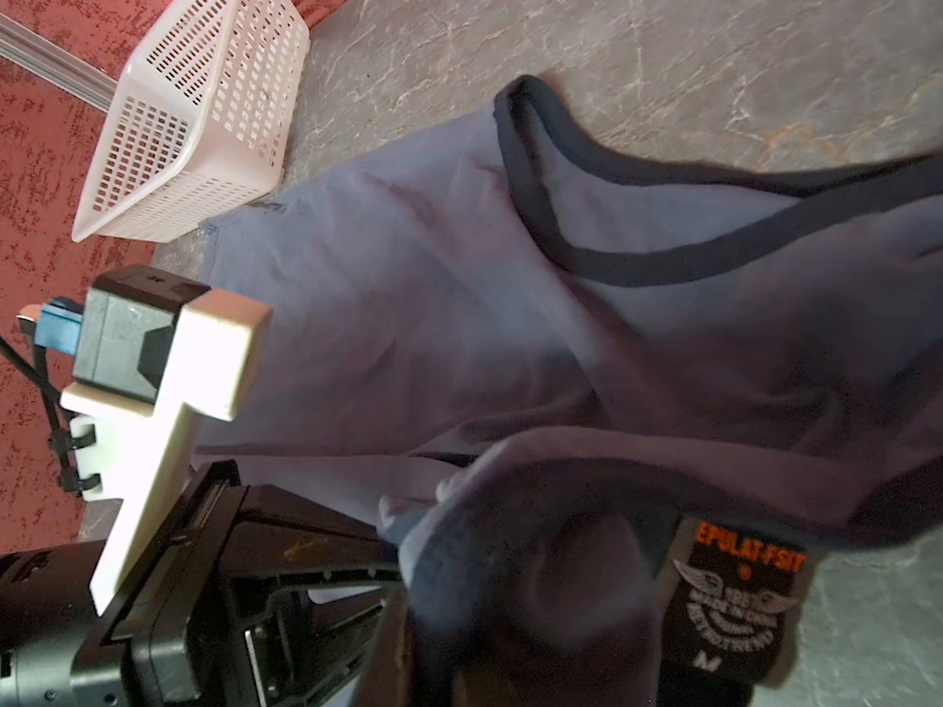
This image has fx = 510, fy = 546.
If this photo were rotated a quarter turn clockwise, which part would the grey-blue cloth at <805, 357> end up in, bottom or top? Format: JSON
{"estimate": "bottom"}

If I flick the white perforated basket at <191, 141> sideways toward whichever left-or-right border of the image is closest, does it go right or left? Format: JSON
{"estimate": "left"}

